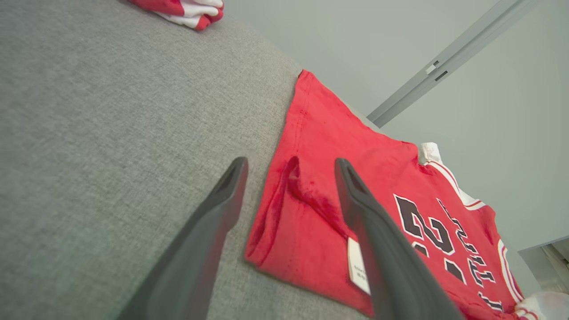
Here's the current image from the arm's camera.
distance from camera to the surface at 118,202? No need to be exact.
4 inches.
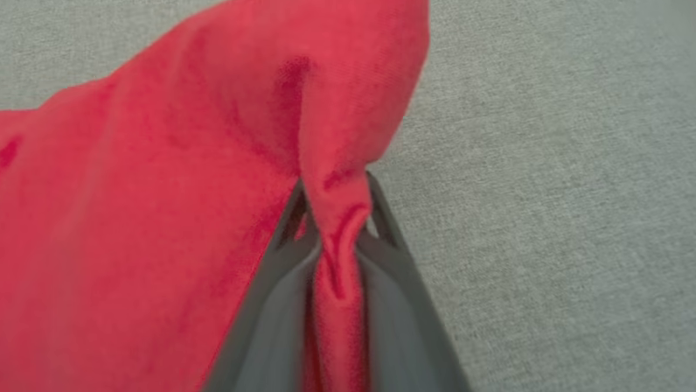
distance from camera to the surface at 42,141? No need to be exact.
6 inches.
